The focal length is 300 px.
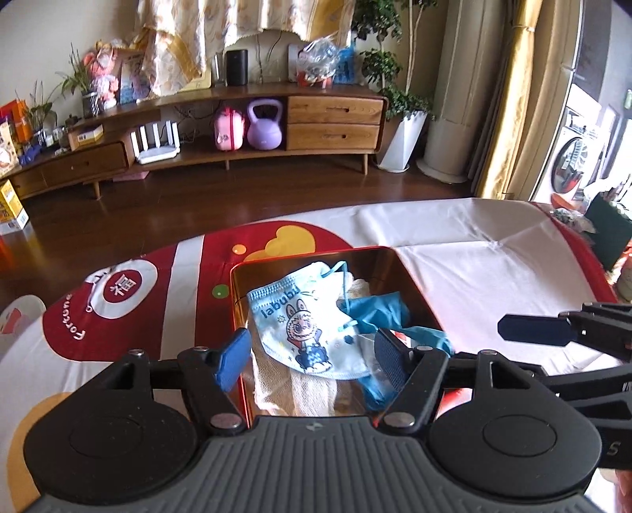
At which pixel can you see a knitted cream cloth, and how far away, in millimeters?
(300, 391), 220 millimeters

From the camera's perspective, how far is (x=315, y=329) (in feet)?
0.80

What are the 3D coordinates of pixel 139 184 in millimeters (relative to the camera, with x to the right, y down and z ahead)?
(-1024, -464, 1489)

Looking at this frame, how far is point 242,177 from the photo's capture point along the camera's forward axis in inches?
60.98

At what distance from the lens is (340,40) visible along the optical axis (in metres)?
1.23

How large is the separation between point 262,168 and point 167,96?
700 mm

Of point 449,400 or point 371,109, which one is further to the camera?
point 371,109

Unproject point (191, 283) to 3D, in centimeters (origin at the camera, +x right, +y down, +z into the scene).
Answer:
(-15.2, 2.7, 35.2)

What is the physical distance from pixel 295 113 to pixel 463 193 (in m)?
1.11

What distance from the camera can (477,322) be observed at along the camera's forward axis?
332 millimetres

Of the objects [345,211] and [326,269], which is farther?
[345,211]

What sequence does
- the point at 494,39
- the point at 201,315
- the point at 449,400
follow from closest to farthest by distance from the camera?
1. the point at 449,400
2. the point at 201,315
3. the point at 494,39

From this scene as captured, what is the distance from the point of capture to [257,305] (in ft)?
0.81

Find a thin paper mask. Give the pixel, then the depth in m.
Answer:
[300,320], 0.240 m

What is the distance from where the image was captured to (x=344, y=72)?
1469 mm

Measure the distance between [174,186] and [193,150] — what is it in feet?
0.74

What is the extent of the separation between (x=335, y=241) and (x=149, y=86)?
1514mm

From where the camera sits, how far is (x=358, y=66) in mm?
1452

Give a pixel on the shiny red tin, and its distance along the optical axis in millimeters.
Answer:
(411,286), 294 millimeters

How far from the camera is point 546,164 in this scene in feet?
4.39
